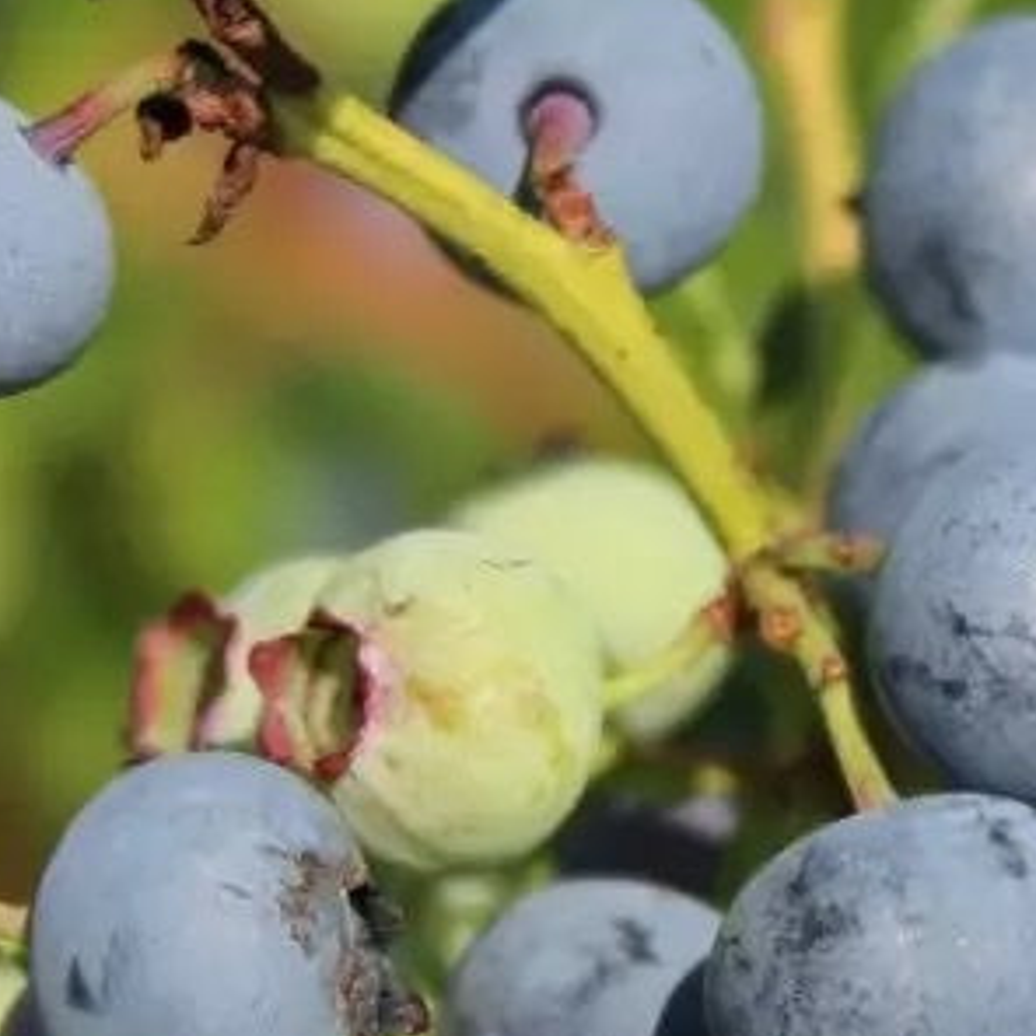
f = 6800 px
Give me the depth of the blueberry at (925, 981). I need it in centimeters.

23.6 centimeters

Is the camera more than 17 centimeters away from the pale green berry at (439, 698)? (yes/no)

yes

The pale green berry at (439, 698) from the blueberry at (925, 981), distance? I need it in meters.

0.024 meters

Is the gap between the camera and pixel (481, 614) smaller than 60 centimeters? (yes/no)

yes

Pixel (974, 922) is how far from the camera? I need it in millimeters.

237 millimeters

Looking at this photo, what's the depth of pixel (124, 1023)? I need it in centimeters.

23.6 centimeters

